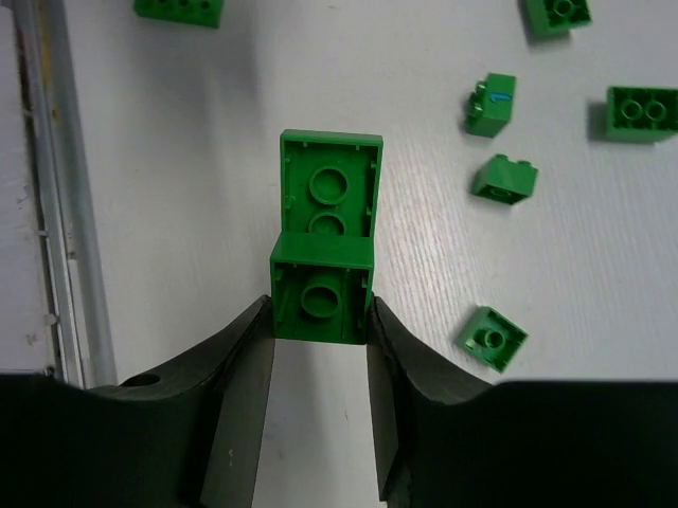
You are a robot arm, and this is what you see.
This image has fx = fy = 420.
point (10, 169) depth from viewpoint: 0.303 meters
point (441, 37) distance to camera: 0.311 meters
camera range gap point (302, 393) over point (300, 198): 0.146 meters
point (659, 243) camera distance: 0.296 meters
